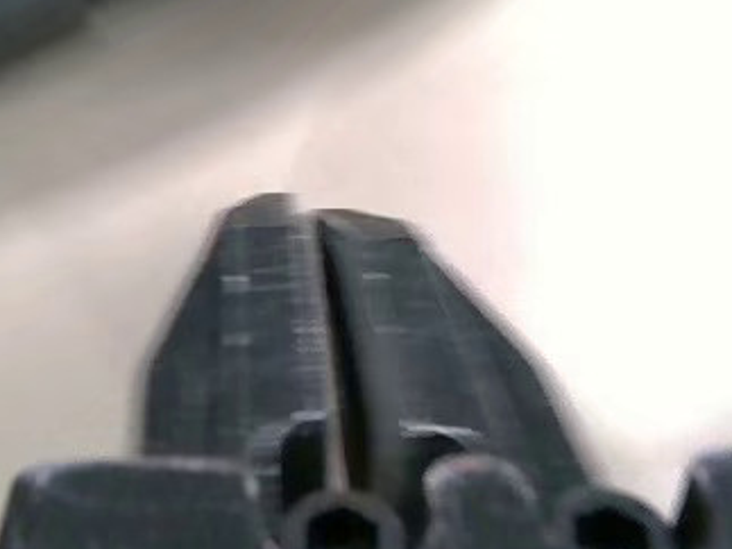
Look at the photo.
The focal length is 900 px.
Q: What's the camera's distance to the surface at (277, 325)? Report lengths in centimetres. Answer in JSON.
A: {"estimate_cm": 7.5}
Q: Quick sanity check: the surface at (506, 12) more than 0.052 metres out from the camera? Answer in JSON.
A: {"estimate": true}
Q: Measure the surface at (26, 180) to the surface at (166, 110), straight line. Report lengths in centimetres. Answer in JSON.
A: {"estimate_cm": 2.1}
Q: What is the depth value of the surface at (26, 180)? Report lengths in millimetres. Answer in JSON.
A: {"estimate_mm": 116}
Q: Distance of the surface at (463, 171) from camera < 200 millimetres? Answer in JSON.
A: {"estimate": true}
